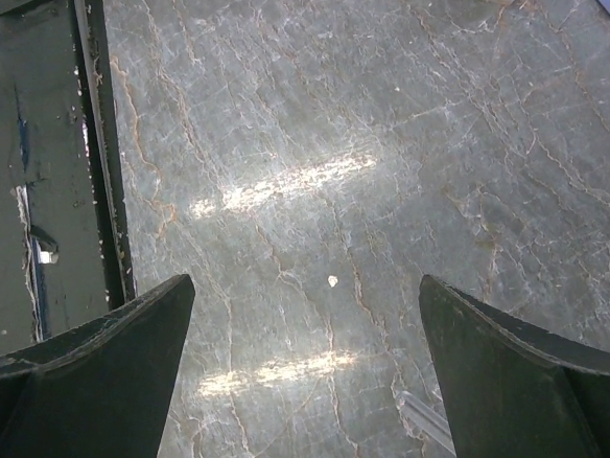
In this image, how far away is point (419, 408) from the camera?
249 mm

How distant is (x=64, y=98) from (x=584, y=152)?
0.388m

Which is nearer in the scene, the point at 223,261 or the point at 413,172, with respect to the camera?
the point at 413,172

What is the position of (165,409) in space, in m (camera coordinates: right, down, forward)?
(-0.042, 0.054, 0.122)

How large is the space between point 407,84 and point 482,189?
0.086 metres

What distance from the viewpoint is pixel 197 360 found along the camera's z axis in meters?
0.288

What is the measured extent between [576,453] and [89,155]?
0.357 metres

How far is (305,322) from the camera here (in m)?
0.272

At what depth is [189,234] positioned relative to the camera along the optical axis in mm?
301

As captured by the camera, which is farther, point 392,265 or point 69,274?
point 69,274

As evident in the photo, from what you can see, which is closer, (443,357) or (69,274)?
(443,357)

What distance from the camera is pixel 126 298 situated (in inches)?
12.23

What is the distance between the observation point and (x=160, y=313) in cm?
11.8

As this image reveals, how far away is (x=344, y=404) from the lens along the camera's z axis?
0.853 feet

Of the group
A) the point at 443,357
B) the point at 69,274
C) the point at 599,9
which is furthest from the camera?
the point at 69,274

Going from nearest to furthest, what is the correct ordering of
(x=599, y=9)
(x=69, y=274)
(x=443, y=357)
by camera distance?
(x=443, y=357) < (x=599, y=9) < (x=69, y=274)

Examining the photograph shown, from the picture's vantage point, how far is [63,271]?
322 millimetres

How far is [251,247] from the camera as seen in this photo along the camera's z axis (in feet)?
0.944

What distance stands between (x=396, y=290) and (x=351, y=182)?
0.252ft

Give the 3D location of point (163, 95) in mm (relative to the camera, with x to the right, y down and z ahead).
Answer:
(-111, -104, 320)

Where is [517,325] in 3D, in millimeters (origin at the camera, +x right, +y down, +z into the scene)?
(51, 23, 96)

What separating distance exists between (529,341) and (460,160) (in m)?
0.194

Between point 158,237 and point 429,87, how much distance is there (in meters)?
0.221
